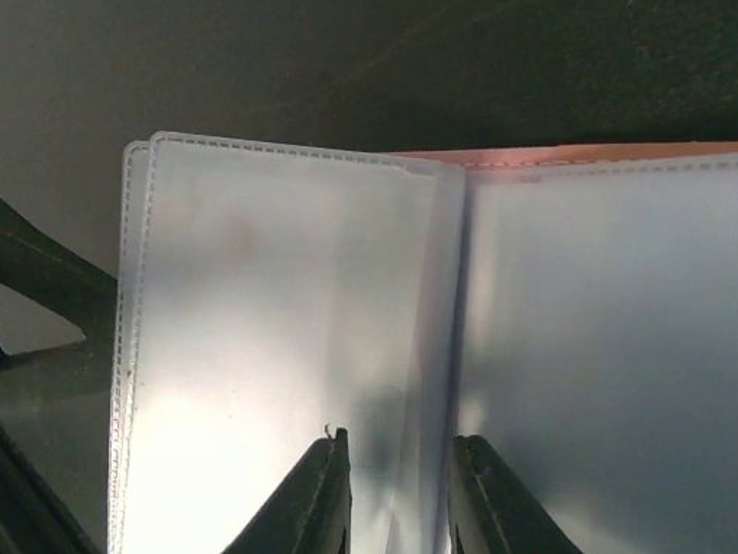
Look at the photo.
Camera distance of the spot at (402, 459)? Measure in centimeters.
9.6 centimeters
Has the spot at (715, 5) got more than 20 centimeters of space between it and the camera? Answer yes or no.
No
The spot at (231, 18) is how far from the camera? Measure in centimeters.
14.8 centimeters
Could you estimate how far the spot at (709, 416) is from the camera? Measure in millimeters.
70 millimeters
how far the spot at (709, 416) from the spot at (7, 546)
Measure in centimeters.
28.1 centimeters
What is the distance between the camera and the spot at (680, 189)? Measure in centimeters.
7.2 centimeters
